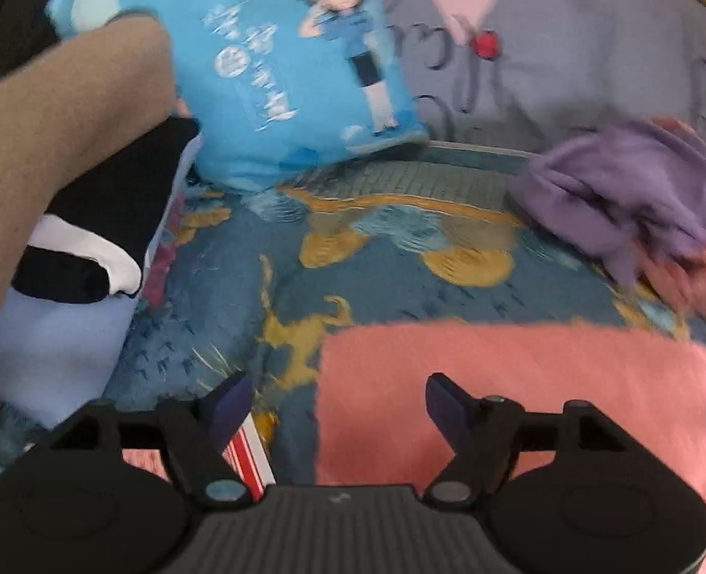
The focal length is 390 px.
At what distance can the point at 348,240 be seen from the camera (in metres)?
0.413

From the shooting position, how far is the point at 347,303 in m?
0.343

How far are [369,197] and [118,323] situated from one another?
32.4cm

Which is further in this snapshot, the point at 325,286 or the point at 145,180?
the point at 325,286

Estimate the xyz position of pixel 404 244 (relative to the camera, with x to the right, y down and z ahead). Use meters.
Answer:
(0.053, -0.044, 0.395)

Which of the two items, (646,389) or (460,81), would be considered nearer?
(646,389)

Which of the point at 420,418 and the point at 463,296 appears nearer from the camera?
the point at 420,418

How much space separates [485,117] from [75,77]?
54.4 cm

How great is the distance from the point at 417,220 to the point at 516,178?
12.7cm

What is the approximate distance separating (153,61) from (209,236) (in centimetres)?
18.9

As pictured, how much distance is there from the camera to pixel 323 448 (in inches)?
9.42

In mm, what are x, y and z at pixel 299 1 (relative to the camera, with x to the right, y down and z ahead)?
(-58, -327, 349)

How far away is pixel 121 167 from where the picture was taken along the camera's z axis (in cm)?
26.3

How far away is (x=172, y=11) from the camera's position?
0.304 metres

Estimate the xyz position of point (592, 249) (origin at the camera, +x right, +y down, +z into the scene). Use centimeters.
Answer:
(26.5, -4.1, 36.3)

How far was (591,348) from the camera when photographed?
29.0 centimetres

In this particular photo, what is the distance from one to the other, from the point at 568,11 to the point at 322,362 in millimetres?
620

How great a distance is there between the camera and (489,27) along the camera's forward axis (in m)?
0.462

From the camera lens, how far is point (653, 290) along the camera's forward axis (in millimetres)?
357

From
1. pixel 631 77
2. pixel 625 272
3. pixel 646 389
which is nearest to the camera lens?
pixel 646 389

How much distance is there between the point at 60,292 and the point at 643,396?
1.521ft

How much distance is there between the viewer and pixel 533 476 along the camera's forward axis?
0.059m

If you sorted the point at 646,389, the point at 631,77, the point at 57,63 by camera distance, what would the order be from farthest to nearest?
the point at 631,77 > the point at 646,389 > the point at 57,63
